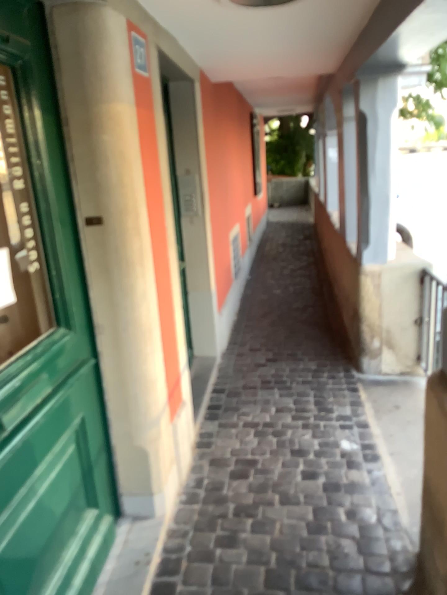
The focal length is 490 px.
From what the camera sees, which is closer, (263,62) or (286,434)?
(286,434)

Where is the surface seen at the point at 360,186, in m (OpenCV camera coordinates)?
(0.85, -0.69, 3.04)

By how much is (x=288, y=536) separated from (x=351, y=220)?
2.02 m

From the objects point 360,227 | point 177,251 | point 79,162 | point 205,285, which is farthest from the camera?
point 205,285

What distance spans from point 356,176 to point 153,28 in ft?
5.06

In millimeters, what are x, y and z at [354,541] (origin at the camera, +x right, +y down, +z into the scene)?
(500, 950, 1875)

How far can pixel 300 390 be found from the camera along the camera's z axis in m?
3.13

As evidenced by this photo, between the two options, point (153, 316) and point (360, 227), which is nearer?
point (153, 316)

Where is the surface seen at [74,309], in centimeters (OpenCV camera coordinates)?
(-51, 5, 166)

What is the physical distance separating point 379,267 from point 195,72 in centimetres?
173

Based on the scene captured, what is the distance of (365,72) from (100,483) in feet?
8.48

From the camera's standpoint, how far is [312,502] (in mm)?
2109

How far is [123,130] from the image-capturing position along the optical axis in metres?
1.71

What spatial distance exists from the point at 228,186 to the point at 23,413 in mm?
3789

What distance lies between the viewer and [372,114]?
2869 millimetres

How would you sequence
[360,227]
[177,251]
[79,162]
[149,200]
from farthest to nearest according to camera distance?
[360,227] → [177,251] → [149,200] → [79,162]

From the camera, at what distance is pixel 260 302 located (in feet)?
16.1

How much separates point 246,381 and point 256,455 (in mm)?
872

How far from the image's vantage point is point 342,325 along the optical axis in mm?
3994

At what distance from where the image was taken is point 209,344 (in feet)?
12.1

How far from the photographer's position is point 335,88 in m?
3.81

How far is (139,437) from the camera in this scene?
1935 mm

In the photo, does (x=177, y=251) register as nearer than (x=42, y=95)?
No
